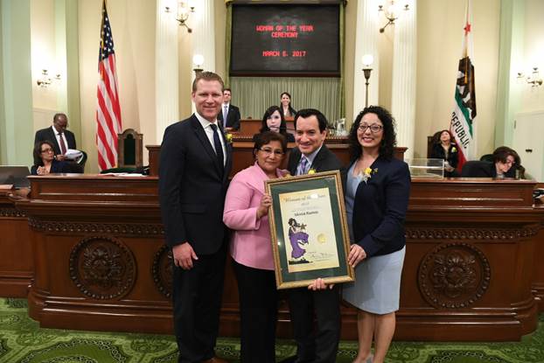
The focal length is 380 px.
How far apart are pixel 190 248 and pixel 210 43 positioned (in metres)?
8.49

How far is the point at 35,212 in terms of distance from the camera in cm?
305

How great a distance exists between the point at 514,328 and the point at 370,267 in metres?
1.64

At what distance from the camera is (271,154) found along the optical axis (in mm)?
2170

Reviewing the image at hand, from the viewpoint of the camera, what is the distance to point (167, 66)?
9602 mm

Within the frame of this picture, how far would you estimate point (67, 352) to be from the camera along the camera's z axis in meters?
2.79

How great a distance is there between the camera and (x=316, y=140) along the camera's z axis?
7.04 feet

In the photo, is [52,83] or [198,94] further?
[52,83]

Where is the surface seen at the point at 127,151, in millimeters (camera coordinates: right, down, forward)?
(-3589, -737, 9516)

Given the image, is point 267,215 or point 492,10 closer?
point 267,215

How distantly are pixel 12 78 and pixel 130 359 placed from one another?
8456 mm

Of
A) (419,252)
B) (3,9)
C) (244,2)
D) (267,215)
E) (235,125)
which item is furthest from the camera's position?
(244,2)

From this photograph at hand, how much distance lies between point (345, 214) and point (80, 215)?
7.05 ft

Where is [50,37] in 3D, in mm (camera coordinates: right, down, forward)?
(-5637, -3669, 9758)

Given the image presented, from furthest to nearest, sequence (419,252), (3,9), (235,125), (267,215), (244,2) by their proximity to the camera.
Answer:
1. (244,2)
2. (3,9)
3. (235,125)
4. (419,252)
5. (267,215)

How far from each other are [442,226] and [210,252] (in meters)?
1.81

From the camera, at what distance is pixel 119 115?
949cm

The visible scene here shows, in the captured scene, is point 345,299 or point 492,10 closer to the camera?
point 345,299

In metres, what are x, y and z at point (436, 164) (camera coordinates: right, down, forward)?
(1.41, -0.15, 3.29)

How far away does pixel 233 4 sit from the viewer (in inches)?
414

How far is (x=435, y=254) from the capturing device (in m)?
3.01

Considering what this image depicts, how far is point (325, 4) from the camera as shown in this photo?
10.4 metres

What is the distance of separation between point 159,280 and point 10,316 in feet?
4.86
